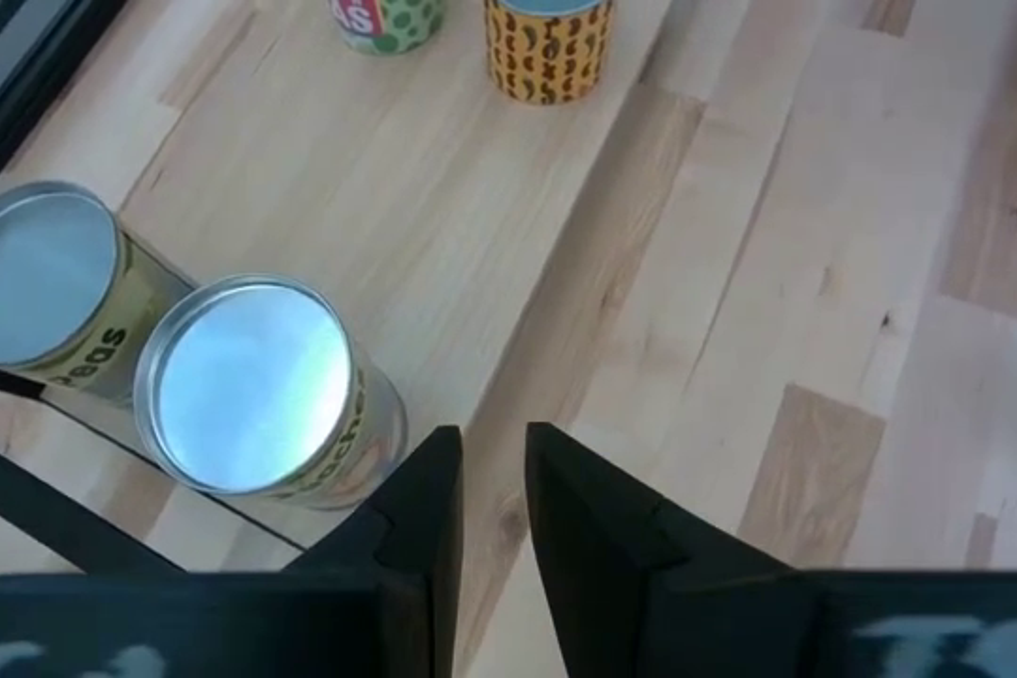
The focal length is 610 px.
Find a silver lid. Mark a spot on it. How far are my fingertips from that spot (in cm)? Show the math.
Where the fingertips would meet: pixel (491, 452), depth: about 11.0 cm
Silver lid: pixel (243, 370), depth: about 18.5 cm
Forward = object depth - fingertip depth = 18.5 - 11.0 = 7.5 cm
Right of the fingertips: about -6.8 cm
Down from the fingertips: about -1.2 cm
Total distance = sqrt(forward^2 + right^2 + down^2) = sqrt(7.5^2 + (-6.8)^2 + (-1.2)^2) = 10.2 cm
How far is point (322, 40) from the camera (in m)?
0.346
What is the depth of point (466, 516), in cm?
29.8
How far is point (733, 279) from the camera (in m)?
0.319
